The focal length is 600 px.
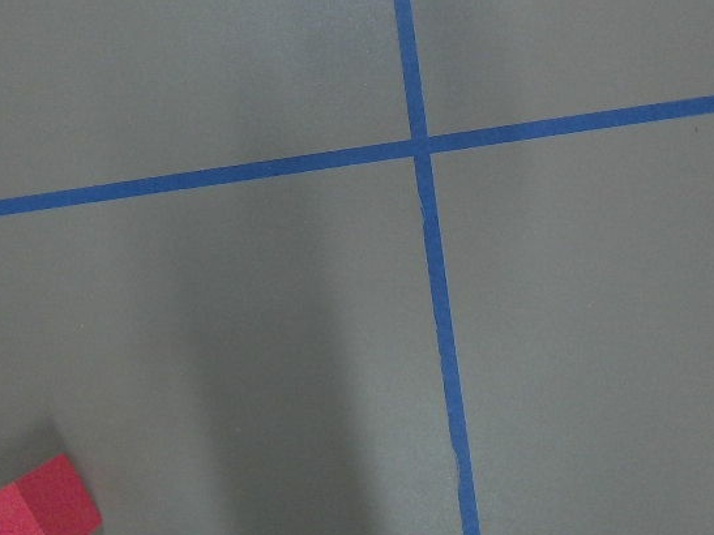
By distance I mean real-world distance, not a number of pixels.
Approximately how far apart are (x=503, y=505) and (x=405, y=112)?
245 mm

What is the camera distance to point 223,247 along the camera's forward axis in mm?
372

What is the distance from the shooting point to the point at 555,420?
364 millimetres

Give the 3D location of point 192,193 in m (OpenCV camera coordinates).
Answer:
(-0.101, -0.046, 0.371)

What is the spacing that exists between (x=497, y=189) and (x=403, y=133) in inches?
2.59

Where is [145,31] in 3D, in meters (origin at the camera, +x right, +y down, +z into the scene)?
(-0.130, -0.145, 0.368)

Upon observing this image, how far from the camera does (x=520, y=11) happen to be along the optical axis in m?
0.352

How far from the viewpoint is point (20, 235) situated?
0.380 m

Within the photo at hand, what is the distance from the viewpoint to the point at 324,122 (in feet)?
1.192

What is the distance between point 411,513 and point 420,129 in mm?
233

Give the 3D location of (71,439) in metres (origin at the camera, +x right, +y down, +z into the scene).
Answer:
(-0.179, 0.107, 0.384)

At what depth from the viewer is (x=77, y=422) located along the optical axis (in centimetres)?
38.3

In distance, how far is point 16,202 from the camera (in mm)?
379

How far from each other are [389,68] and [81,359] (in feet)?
0.860

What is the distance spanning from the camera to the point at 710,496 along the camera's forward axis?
360 mm

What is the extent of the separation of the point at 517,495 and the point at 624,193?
19.2cm

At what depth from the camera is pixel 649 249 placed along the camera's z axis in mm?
355

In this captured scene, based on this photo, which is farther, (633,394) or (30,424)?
(30,424)

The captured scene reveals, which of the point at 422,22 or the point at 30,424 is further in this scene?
the point at 30,424
